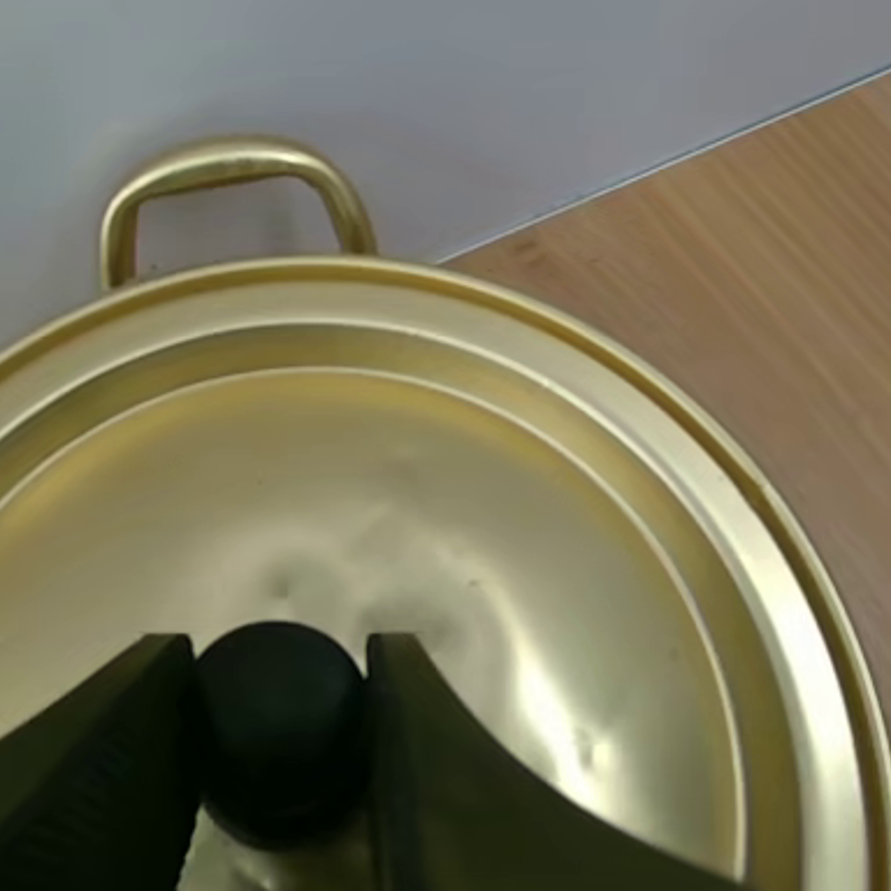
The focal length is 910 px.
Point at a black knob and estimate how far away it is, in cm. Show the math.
Pixel: (286, 729)
Edges: (275, 623), (293, 843)
Apparent size = √((293 − 275)² + (843 − 623)²) = 221 px
Physical size ≈ 2.9 cm
Distance = focal length × physical size / apparent size = 910 × 2.9 / 221 = 11.9 cm
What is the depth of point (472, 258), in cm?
26.9
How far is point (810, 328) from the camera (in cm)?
26.1
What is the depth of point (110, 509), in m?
0.155
